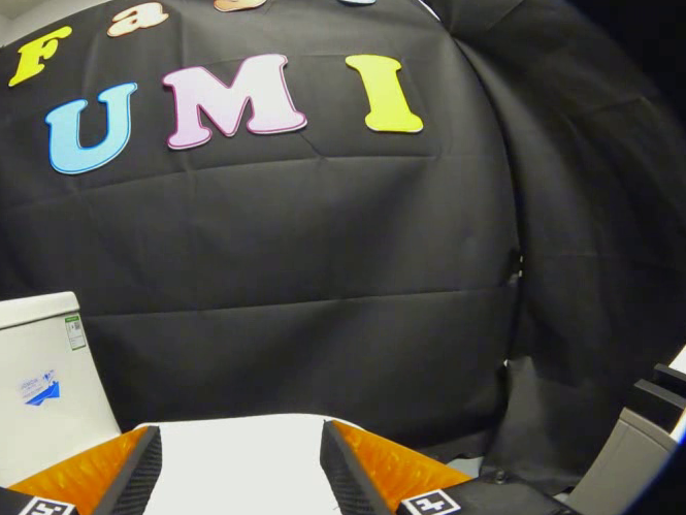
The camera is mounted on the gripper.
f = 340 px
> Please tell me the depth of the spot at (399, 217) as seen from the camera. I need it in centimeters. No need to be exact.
80
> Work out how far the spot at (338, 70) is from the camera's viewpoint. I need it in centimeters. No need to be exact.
79
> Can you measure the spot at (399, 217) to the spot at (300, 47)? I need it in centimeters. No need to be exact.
60
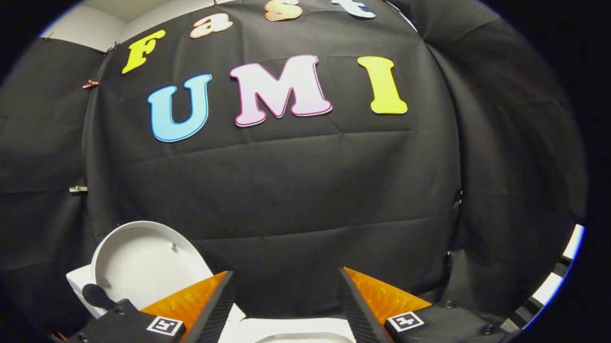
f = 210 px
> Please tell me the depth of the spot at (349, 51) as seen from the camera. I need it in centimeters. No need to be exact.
72
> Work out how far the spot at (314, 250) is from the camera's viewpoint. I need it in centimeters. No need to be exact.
71
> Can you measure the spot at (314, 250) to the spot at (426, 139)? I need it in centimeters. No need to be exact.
64
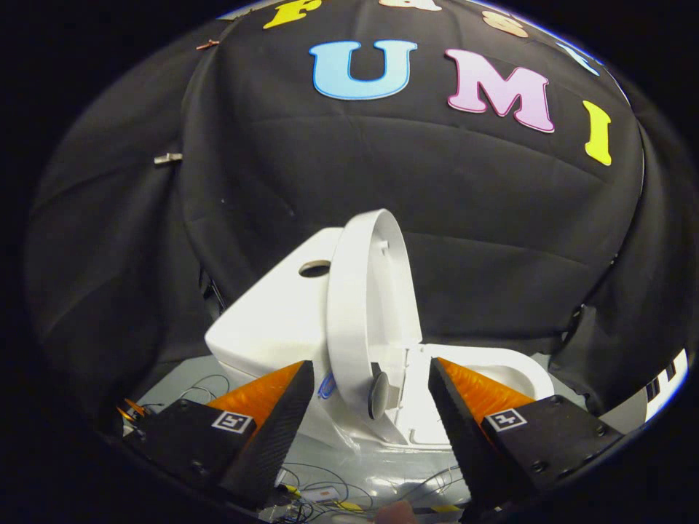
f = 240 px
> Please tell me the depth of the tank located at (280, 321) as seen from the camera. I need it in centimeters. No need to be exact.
22
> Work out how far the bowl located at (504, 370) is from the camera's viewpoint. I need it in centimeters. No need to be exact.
43
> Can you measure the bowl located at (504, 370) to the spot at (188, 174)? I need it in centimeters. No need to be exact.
115
